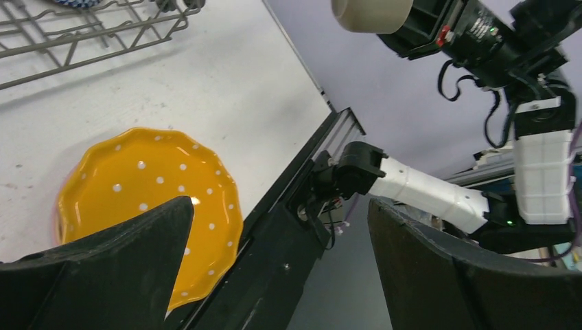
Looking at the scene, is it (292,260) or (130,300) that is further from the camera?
(292,260)

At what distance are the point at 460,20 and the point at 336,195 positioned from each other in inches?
14.17

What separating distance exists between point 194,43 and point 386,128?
0.53 metres

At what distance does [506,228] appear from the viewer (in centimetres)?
45.7

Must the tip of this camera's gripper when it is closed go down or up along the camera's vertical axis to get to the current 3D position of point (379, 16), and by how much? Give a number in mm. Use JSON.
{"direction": "up", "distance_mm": 150}

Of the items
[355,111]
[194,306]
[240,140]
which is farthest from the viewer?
[355,111]

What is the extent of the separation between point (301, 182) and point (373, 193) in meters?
0.14

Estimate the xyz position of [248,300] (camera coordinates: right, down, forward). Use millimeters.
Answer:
(-59, 191, 429)

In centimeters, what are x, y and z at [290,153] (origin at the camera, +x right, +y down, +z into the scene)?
(0.2, -3.0, 59.3)

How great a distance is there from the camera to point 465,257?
7.4cm

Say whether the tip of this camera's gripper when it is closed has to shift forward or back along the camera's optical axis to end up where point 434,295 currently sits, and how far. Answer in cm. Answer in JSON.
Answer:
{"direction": "back", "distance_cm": 7.0}

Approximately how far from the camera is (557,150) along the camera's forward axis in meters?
0.37

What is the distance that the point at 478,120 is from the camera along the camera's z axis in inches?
27.41

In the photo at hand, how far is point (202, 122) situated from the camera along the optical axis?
0.46 meters

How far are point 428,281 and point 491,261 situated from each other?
18 millimetres

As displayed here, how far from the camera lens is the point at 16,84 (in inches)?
11.96

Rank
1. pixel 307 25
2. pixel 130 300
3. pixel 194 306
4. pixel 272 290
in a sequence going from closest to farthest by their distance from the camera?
pixel 130 300, pixel 194 306, pixel 272 290, pixel 307 25

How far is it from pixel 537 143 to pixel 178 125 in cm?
47.9

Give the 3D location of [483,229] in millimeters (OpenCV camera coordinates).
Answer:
(318, 100, 482)

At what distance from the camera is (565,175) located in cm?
38.7

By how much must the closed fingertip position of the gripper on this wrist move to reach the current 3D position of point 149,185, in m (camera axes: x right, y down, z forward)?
(-0.149, 0.002, 0.176)

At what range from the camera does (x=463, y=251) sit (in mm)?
80

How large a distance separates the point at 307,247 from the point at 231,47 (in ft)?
1.30

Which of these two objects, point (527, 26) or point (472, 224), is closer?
point (527, 26)

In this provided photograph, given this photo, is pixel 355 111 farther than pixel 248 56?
Yes

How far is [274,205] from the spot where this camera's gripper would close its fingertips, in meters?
0.38

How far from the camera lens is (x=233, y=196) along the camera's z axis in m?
0.39
